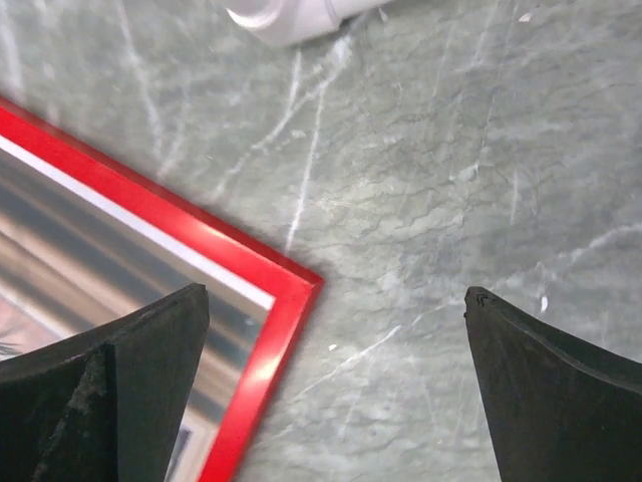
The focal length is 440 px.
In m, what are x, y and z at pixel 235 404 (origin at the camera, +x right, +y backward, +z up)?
(-0.057, -0.294, -0.108)

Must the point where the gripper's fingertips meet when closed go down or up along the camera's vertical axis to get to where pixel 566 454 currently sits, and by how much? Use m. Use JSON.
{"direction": "down", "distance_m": 0.021}

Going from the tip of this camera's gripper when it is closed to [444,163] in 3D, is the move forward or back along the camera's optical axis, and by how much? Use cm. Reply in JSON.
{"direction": "forward", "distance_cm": 9.4}

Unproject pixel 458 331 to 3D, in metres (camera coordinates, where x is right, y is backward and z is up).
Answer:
(0.081, -0.251, -0.053)

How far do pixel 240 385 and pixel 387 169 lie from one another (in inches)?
6.66

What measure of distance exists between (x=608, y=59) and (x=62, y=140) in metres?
0.352

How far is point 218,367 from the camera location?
0.303 meters

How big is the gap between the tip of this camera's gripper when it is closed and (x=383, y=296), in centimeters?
12.1

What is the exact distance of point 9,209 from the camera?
1.195ft

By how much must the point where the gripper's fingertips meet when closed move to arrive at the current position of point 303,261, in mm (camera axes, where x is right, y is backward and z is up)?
(-16, -132, 5)

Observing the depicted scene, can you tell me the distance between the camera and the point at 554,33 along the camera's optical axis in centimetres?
21.6

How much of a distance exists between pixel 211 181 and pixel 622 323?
261mm

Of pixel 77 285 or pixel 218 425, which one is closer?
pixel 218 425

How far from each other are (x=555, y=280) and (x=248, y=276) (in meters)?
0.181

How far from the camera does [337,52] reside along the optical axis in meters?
0.258

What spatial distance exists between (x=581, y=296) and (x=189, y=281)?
24.6 centimetres

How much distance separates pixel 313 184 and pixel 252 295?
0.081 metres

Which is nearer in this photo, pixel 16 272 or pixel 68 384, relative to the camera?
pixel 68 384

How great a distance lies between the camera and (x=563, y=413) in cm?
7.7

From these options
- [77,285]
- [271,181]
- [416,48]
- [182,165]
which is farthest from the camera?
[77,285]

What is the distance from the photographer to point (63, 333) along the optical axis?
35.9cm

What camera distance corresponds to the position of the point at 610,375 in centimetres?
7.1

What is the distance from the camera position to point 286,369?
11.61 inches

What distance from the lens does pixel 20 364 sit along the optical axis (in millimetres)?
84

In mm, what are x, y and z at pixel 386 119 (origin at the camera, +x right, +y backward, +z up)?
(39, -252, 71)

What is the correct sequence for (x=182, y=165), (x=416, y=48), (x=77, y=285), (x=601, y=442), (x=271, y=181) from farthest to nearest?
(x=77, y=285), (x=182, y=165), (x=271, y=181), (x=416, y=48), (x=601, y=442)

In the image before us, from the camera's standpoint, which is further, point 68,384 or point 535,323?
point 535,323
